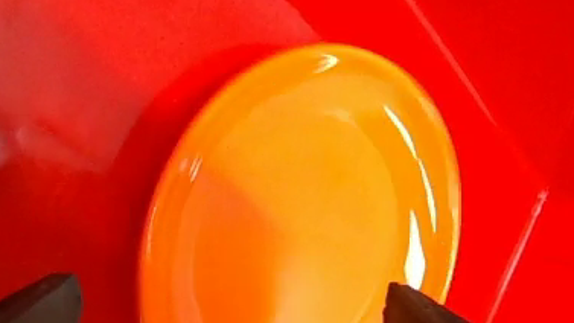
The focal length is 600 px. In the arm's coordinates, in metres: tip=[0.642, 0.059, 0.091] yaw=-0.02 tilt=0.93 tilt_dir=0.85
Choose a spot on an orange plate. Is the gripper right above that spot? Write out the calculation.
Orange plate: pixel (309, 189)
Where the gripper would land: (142, 257)
Gap right in the picture: about 0.074 m
Gap up in the picture: about 0.012 m
Picture right, in the arm's axes = (cos(yaw), sin(yaw)) = (cos(-0.02), sin(-0.02)) = (1.000, -0.020)
Picture up, in the arm's axes = (-sin(yaw), cos(yaw)) = (0.020, 1.000)
Move = gap right * picture right + gap up * picture up = 0.074 * (1.000, -0.020) + 0.012 * (0.020, 1.000) = (0.074, 0.011) m
New position = tip + move = (0.642, 0.059) + (0.074, 0.011) = (0.716, 0.070) m
Distance to move = sqrt(0.074^2 + 0.011^2) = 0.075 m
Lined up (within 0.02 m)? 0.075 >= 0.02, so no
